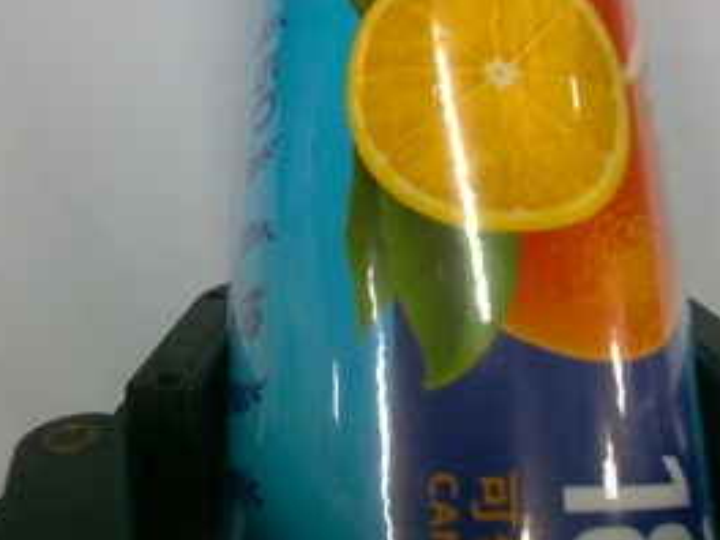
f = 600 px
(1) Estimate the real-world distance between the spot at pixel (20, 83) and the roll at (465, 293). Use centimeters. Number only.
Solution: 12.6
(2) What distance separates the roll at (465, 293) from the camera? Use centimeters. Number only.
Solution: 6.4
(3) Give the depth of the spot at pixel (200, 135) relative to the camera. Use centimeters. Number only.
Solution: 13.7
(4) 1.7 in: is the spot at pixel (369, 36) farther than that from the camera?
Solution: Yes.
